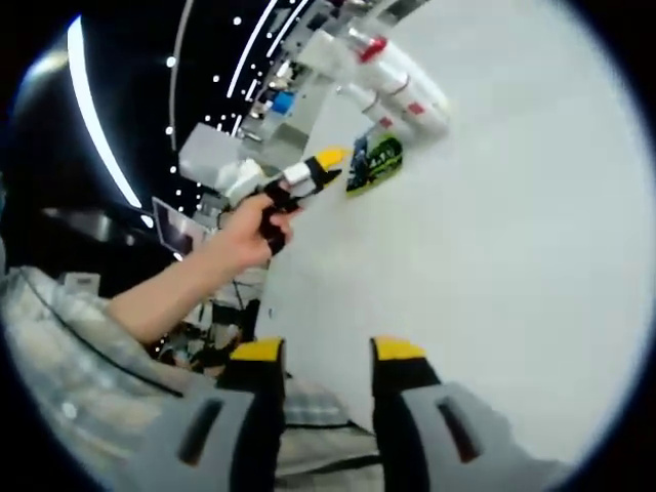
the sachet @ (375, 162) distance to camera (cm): 31.1
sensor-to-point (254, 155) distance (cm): 356.4
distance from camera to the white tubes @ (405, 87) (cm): 16.0
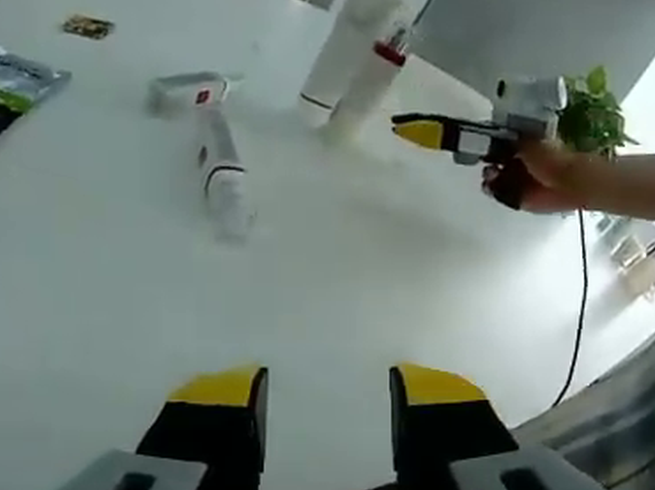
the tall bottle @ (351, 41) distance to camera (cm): 35.4
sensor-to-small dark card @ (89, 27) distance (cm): 34.2
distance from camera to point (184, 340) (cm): 19.8
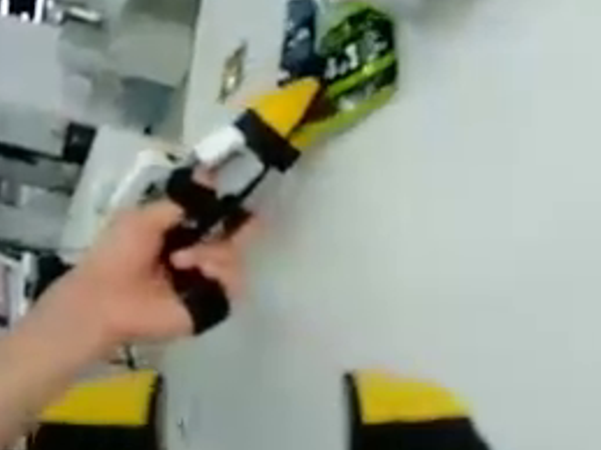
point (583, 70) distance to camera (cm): 16.3
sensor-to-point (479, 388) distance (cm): 18.8
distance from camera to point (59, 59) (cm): 380.8
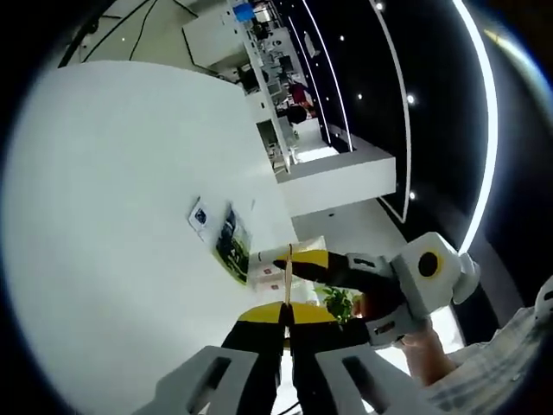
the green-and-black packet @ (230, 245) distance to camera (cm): 35.8
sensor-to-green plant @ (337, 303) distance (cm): 103.2
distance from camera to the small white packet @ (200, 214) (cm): 28.4
